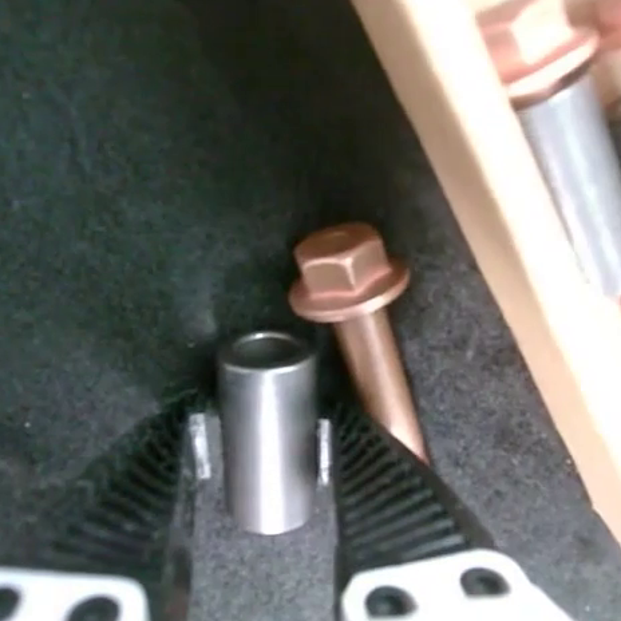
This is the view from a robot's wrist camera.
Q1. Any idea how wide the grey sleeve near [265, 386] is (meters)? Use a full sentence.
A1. To grasp the grey sleeve near [265, 386], the gripper must open about 0.017 m.

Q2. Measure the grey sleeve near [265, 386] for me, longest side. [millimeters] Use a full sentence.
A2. The maximum extent of the grey sleeve near [265, 386] is roughly 39 mm.

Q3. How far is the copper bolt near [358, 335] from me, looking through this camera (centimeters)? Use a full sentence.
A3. Along the camera's viewing axis, the copper bolt near [358, 335] is 11.2 cm out.

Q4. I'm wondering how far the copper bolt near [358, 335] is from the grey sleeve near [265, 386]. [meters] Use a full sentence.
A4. Taking depth into account, the grey sleeve near [265, 386] and the copper bolt near [358, 335] are 0.020 m apart.

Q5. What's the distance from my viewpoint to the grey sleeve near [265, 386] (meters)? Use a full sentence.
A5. The grey sleeve near [265, 386] is at a depth of 0.104 m.

